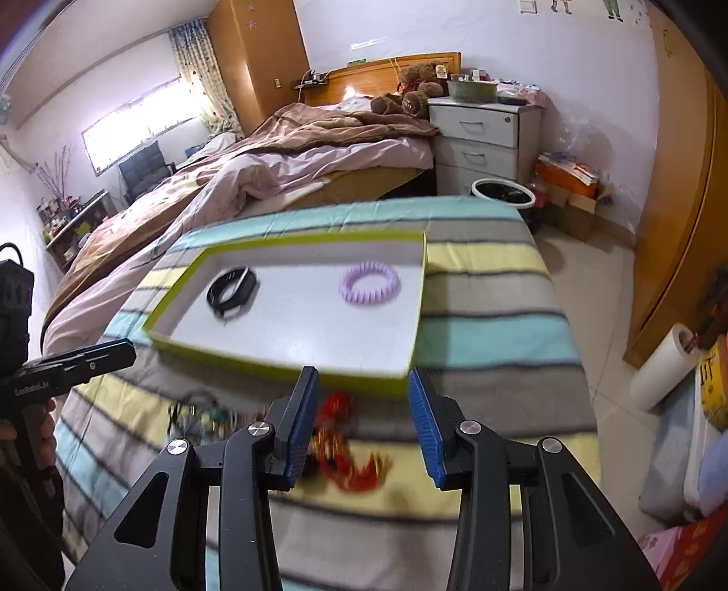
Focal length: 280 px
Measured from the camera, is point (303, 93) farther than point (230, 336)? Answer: Yes
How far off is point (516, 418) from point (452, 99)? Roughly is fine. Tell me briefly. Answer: About 47 inches.
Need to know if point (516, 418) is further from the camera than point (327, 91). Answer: No
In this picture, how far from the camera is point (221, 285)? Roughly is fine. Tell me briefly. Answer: 12 inches from the camera.
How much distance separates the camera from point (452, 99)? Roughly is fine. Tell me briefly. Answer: About 34 inches from the camera.
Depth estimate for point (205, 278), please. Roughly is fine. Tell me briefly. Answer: Its depth is about 13 inches.
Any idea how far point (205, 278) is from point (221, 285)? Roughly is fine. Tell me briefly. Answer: Roughly 2 inches.
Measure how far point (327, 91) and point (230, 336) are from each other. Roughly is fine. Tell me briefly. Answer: My estimate is 90 inches.
